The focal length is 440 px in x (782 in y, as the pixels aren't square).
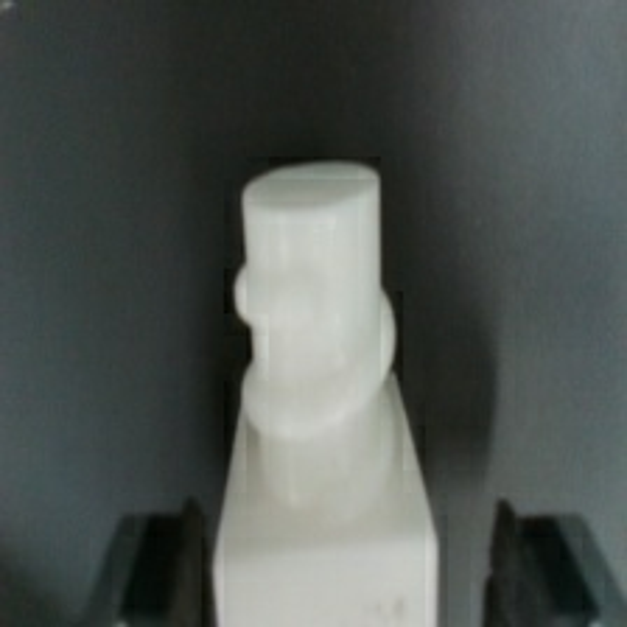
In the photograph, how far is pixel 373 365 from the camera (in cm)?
6.1

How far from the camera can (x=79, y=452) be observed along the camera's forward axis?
0.09 meters

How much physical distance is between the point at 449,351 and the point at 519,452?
0.81 inches

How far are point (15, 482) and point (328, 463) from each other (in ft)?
0.23

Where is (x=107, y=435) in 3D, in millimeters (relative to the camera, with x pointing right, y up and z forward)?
(-42, -14, 89)

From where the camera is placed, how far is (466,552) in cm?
9.7

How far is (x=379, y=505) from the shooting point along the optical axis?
6.2 cm

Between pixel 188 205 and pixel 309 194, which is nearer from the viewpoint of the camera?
pixel 309 194

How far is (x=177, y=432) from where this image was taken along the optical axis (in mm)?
89

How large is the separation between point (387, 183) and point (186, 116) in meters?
0.04

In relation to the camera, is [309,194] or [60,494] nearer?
[309,194]

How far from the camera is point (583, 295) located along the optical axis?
8.6 cm

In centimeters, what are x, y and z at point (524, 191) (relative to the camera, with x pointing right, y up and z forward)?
(3.8, 1.2, 8.2)

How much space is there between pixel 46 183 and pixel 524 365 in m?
0.09

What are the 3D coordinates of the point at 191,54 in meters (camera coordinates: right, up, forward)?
(-0.021, 0.024, 0.075)

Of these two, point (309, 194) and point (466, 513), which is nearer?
point (309, 194)

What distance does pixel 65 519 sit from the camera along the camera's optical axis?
0.302 feet

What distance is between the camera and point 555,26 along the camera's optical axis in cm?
7.7

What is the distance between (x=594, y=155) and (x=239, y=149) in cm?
6.5

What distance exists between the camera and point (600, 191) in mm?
83
